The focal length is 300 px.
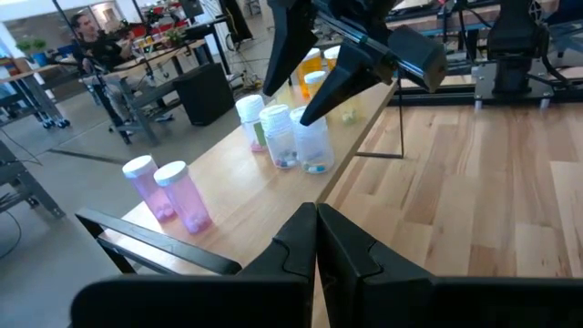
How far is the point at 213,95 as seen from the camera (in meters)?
3.267

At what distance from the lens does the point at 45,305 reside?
5.108 feet

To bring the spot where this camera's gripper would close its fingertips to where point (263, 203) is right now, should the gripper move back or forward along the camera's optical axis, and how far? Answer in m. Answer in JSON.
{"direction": "forward", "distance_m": 0.160}

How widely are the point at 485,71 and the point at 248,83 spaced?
335.7cm

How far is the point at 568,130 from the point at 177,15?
403.9cm

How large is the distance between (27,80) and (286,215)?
15.986ft

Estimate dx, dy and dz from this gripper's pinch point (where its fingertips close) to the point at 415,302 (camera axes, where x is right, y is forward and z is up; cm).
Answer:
(0.6, -7.0, 0.1)

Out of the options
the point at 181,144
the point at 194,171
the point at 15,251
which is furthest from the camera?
the point at 181,144

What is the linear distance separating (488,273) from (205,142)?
2.775 meters

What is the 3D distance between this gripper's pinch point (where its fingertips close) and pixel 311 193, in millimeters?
157

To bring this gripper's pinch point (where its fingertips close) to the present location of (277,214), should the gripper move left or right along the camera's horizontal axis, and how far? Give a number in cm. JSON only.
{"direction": "left", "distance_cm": 2.4}

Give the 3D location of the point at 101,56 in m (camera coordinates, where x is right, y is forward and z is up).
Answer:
(-1.907, 2.904, 1.097)

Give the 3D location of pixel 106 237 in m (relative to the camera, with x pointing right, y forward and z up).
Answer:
(-0.184, 0.287, -0.070)

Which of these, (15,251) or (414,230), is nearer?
(414,230)

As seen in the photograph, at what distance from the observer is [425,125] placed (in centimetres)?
59.6

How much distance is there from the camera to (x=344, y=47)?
253 mm

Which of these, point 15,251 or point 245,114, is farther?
point 15,251

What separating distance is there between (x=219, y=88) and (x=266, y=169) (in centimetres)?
325.0

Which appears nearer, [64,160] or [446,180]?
[446,180]

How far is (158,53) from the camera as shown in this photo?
3.118 meters

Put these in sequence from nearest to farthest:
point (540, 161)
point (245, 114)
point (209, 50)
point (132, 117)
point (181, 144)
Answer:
point (245, 114)
point (540, 161)
point (181, 144)
point (132, 117)
point (209, 50)

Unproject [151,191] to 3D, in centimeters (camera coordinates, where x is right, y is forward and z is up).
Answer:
(-13.0, 27.0, -2.3)

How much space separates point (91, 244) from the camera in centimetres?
192.1

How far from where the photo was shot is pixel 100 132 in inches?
152.61

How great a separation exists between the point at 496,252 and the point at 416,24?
1.408 metres

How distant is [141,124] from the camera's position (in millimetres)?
2995

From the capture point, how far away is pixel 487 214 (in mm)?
375
